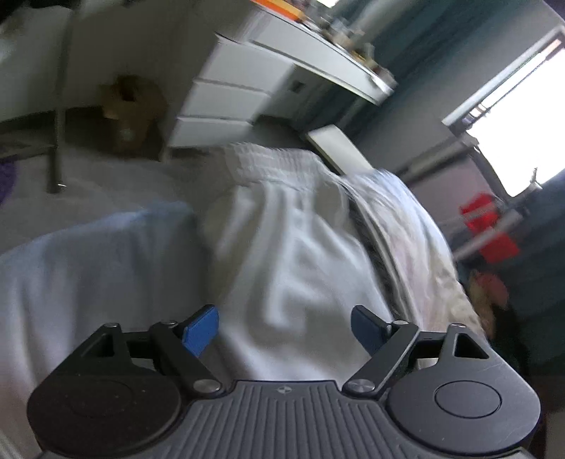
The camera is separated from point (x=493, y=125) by 121 cm.
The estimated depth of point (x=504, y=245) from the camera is 96 cm.
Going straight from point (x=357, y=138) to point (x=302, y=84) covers 53 cm.
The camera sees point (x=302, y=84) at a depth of 155 cm.
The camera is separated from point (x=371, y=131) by 166 cm.
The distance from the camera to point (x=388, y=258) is 31 cm.
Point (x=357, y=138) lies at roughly 167 cm from the camera.
